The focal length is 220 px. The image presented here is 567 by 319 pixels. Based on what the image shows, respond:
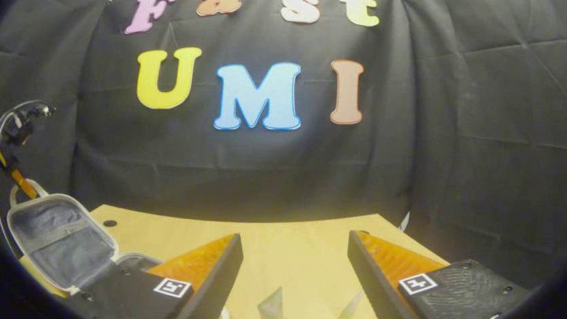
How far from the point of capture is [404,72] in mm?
783

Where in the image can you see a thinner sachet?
[349,307]

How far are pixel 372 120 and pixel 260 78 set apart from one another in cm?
49.5

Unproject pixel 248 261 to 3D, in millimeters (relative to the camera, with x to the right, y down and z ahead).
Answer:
(-96, 310, 512)

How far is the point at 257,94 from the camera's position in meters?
0.79

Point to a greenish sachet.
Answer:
(272,307)

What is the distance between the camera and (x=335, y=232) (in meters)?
0.67

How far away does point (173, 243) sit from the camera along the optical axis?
0.54m

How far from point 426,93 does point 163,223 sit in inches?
46.98

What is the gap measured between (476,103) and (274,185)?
2.843ft

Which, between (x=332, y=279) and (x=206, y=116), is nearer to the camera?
(x=332, y=279)

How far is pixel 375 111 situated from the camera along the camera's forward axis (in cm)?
82.2

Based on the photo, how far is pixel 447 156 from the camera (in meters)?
0.67

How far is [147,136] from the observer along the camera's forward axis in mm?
781

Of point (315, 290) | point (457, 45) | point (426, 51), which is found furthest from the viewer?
point (426, 51)

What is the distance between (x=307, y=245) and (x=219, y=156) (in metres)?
0.49

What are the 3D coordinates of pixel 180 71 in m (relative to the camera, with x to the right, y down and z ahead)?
(-0.440, -0.399, 0.754)

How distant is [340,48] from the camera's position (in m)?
0.77

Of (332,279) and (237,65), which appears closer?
(332,279)
